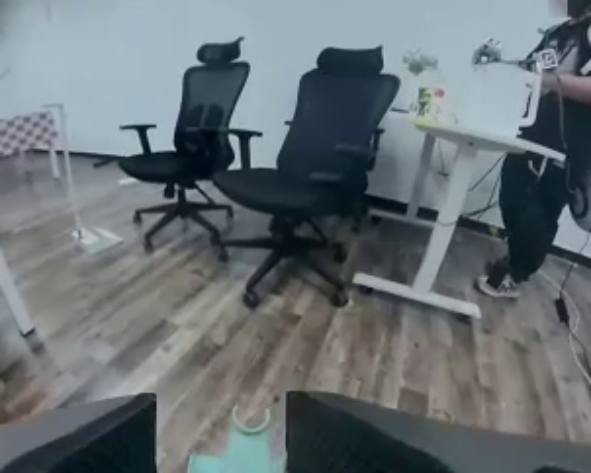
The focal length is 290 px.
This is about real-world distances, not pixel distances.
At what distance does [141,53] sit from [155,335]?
3.00 m

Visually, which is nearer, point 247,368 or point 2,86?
point 247,368

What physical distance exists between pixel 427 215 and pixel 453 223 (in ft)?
4.34

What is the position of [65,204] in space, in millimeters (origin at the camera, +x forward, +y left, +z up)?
(1959, 1871, 299)

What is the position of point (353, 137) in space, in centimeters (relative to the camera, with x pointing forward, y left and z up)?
(136.7, -27.4, 45.3)

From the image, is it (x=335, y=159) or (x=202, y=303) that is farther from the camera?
(x=335, y=159)

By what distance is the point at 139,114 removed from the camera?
112.67 inches

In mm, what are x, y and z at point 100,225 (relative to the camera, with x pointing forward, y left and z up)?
(1678, 1277, 86)

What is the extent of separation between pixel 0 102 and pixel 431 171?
20.125ft

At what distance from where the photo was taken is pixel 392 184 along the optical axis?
238.5 centimetres

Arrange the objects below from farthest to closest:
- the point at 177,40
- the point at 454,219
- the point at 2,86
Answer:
the point at 2,86, the point at 177,40, the point at 454,219

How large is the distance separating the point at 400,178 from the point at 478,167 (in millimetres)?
590

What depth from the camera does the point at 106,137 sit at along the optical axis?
3.14m

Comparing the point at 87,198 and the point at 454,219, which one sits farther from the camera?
the point at 87,198

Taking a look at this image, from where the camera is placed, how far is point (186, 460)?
0.61 metres

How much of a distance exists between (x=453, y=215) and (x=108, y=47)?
12.031ft

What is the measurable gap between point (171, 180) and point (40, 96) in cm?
401.0

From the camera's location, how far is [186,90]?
69.25 inches

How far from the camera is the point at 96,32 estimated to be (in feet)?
8.34

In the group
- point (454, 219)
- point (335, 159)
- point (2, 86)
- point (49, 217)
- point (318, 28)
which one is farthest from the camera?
point (2, 86)

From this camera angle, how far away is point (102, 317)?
99.1cm

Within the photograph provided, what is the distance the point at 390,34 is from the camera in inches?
77.07

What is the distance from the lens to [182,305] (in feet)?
3.75
